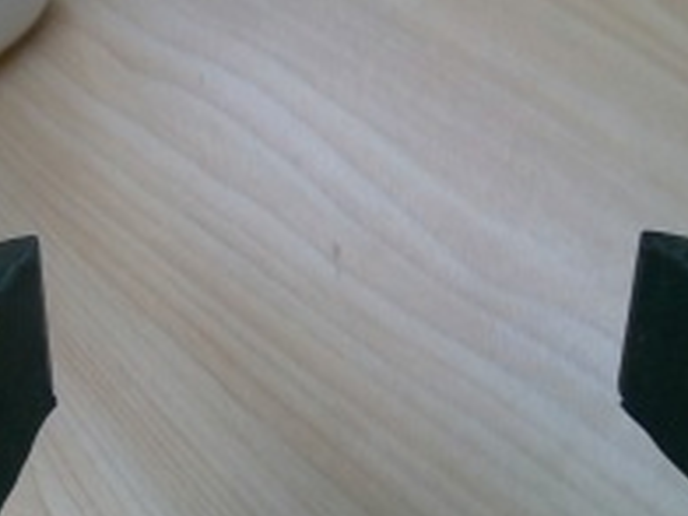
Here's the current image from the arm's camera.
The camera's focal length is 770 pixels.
the spot at (201,26) range from camera ... 25.1 cm
the spot at (310,258) z distance from camera ... 21.1 cm
more distant of the spot at (458,64) / the spot at (286,349) ... the spot at (458,64)
depth of the spot at (254,236) ... 21.5 cm
camera range to the spot at (61,482) ... 18.6 cm
estimated depth of the spot at (524,328) ... 20.2 cm
3D distance between the spot at (254,236) and the spot at (201,26) ... 8.4 cm
